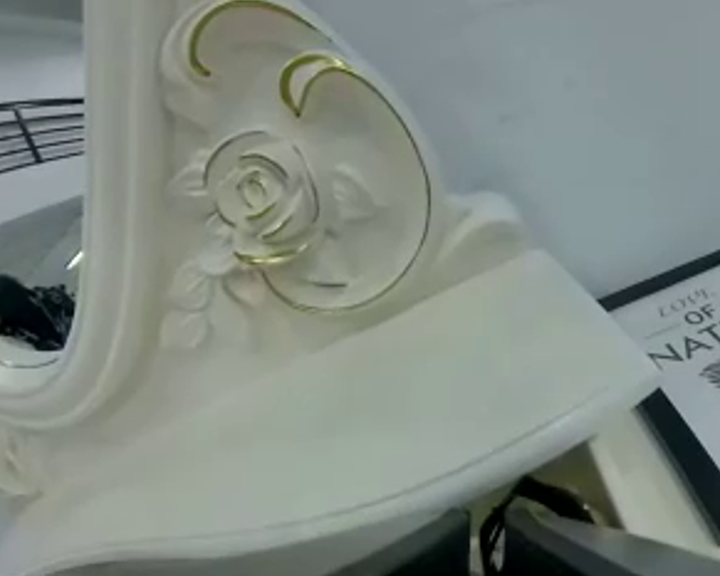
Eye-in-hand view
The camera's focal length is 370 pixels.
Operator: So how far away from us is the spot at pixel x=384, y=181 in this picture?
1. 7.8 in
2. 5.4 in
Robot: 1.
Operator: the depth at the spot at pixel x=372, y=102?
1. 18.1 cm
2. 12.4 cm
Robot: 1.
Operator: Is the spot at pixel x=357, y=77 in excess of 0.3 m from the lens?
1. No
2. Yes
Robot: 1.
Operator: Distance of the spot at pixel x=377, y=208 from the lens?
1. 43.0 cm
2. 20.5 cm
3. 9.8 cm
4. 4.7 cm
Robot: 2.
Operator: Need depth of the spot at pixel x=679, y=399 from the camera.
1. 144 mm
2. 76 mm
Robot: 1.
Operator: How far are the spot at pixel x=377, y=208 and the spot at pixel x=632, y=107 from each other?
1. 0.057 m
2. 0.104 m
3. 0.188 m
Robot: 3.
